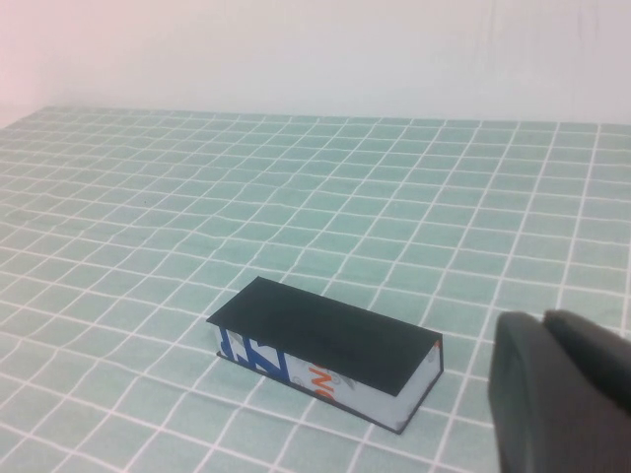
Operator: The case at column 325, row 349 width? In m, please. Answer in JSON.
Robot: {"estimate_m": 0.074}
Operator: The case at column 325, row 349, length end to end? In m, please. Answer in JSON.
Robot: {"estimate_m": 0.173}
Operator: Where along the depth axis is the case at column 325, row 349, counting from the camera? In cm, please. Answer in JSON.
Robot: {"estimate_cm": 42.3}
